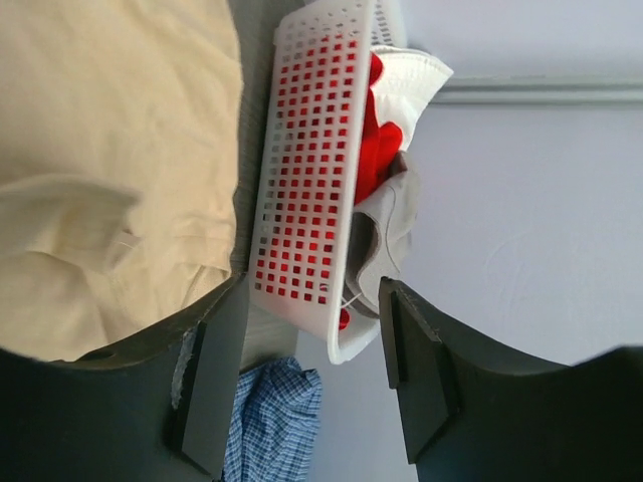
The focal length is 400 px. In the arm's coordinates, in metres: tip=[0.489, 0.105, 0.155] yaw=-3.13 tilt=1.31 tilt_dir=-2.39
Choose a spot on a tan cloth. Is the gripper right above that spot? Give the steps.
Tan cloth: pixel (122, 89)
Spot straight below the gripper: (69, 260)
Offset right in the image: about 0.040 m
Offset up in the image: about 0.089 m
Image right, in the arm's axes = (cos(yaw), sin(yaw)) = (cos(-3.13), sin(-3.13)) = (-1.000, -0.012)
Image up, in the arm's axes = (-sin(yaw), cos(yaw)) = (0.012, -1.000)
Move = offset right * image right + offset up * image up = 0.040 * (-1.000, -0.012) + 0.089 * (0.012, -1.000) = (-0.039, -0.089) m
Goal = tip + move = (0.489, 0.105) + (-0.039, -0.089) = (0.450, 0.016) m
Length of the move = sqrt((-0.039)^2 + (-0.089)^2) = 0.097 m
Lined up (within 0.02 m)? 0.097 >= 0.02, so no
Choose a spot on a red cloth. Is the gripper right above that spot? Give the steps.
Red cloth: pixel (380, 141)
Spot straight below the gripper: (69, 260)
Offset right in the image: about 0.243 m
Offset up in the image: about 0.074 m
Image right, in the arm's axes = (cos(yaw), sin(yaw)) = (cos(-3.13), sin(-3.13)) = (-1.000, -0.012)
Image up, in the arm's axes = (-sin(yaw), cos(yaw)) = (0.012, -1.000)
Move = offset right * image right + offset up * image up = 0.243 * (-1.000, -0.012) + 0.074 * (0.012, -1.000) = (-0.242, -0.077) m
Goal = tip + move = (0.489, 0.105) + (-0.242, -0.077) = (0.247, 0.028) m
Length of the move = sqrt((-0.242)^2 + (-0.077)^2) = 0.254 m
Lined up (within 0.02 m)? 0.254 >= 0.02, so no
